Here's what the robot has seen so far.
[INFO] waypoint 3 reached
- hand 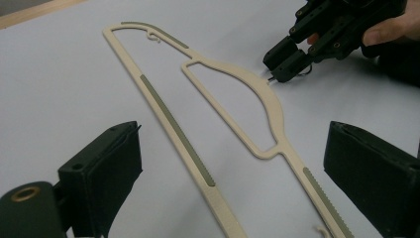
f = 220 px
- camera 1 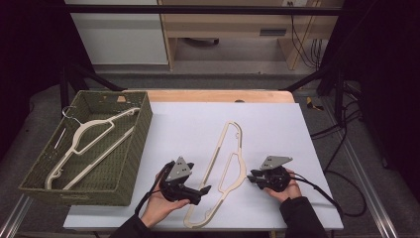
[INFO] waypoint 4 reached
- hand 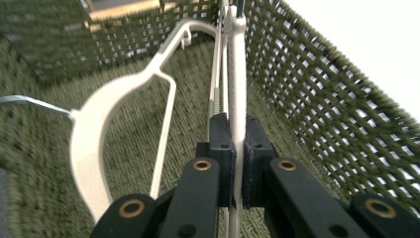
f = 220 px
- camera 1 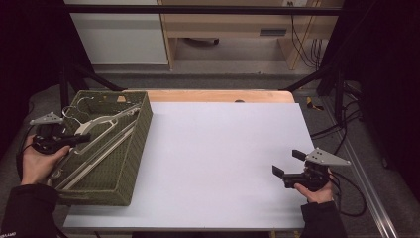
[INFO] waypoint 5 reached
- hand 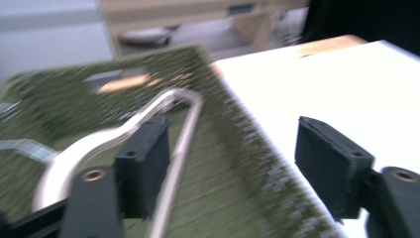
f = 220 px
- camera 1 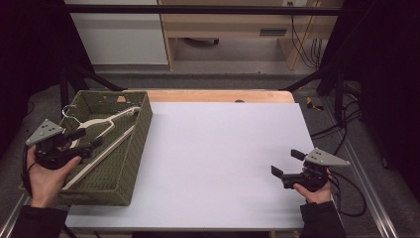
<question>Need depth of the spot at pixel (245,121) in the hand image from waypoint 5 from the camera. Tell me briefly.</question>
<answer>About 9.3 inches.</answer>
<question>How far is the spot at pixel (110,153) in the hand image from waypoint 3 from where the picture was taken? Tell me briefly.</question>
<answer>2.8 inches or so.</answer>
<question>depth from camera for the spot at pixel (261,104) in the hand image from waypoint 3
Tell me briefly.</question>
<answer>It's about 8.8 inches away.</answer>
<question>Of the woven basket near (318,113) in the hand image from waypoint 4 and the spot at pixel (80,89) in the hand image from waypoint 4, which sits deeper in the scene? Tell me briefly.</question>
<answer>I'd go with the spot at pixel (80,89) in the hand image from waypoint 4.</answer>
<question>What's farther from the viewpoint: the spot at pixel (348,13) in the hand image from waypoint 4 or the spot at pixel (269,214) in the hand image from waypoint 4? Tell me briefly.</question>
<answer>The farther one is the spot at pixel (348,13) in the hand image from waypoint 4.</answer>
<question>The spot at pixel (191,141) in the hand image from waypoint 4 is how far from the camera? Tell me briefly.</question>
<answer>I'd say 9.5 inches.</answer>
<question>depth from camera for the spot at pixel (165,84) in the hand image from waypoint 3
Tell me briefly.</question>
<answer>9.4 inches.</answer>
